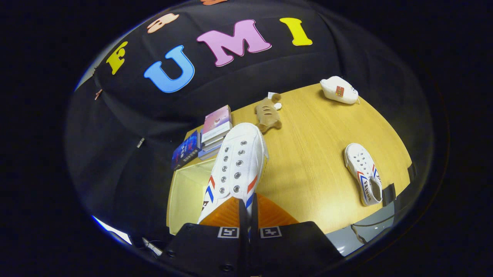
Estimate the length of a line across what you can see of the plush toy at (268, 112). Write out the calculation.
Physical size ≈ 10.4 cm
Endpoints: (255, 113), (278, 112)
Apparent size = √((278 − 255)² + (113 − 112)²) = 23 px
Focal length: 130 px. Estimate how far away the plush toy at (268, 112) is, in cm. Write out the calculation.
Distance = focal length × physical size / apparent size = 130 × 10.4 / 23 = 58.8 cm
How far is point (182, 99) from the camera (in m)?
0.696
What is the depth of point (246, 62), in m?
0.568
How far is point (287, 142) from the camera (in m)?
0.477
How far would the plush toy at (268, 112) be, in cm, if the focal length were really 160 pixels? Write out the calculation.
Distance = focal length × physical size / apparent size = 160 × 10.4 / 23 = 72.3 cm
